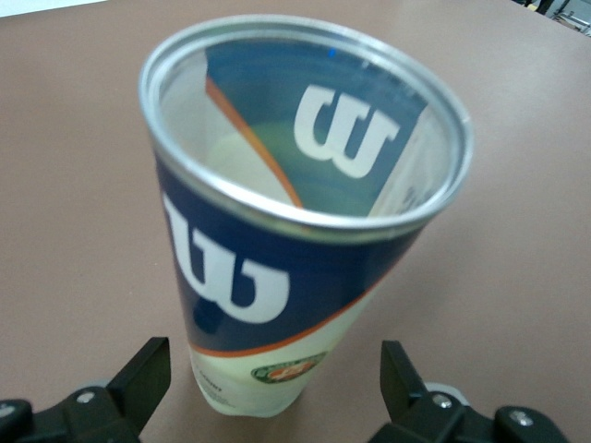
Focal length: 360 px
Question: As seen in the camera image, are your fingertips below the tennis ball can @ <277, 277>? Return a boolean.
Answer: True

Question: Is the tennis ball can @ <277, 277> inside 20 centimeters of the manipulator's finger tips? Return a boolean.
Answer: True

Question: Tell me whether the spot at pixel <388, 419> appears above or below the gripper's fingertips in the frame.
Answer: Below

